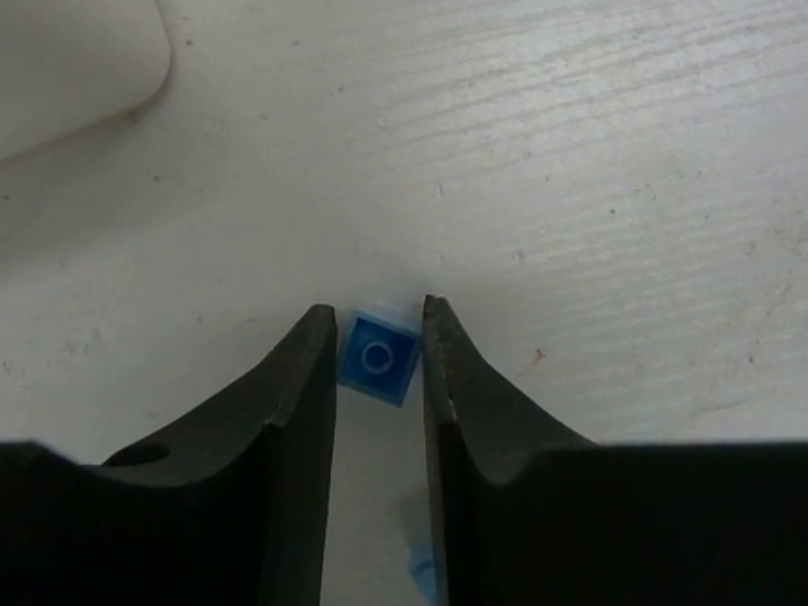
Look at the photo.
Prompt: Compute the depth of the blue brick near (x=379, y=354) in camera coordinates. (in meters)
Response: 0.15

